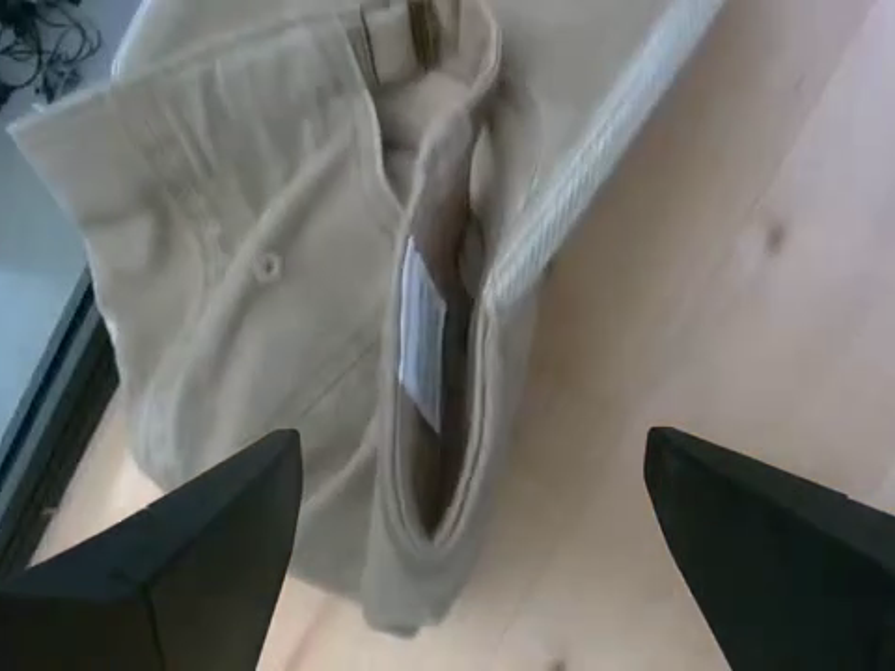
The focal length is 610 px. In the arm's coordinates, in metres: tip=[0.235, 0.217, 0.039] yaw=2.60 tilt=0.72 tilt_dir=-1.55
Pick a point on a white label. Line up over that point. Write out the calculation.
White label: pixel (422, 345)
Going straight down, the gripper lands at: (533, 459)
Offset right in the picture ≈ -0.007 m
Offset up in the picture ≈ 0.019 m
Picture right, in the arm's axes = (cos(yaw), sin(yaw)) = (cos(2.60), sin(2.60)) = (-0.857, 0.516)
Picture up, in the arm's axes = (-sin(yaw), cos(yaw)) = (-0.516, -0.857)
Move = offset right × picture right + offset up × picture up = -0.007 × (-0.857, 0.516) + 0.019 × (-0.516, -0.857) = (-0.004, -0.020) m
Goal = tip + move = (0.235, 0.217) + (-0.004, -0.020) = (0.231, 0.197) m
Length of the move = √((-0.004)² + (-0.020)²) = 0.02040 m
Already lined up (within 0.02 m)? 0.02040 ≥ 0.02, so no
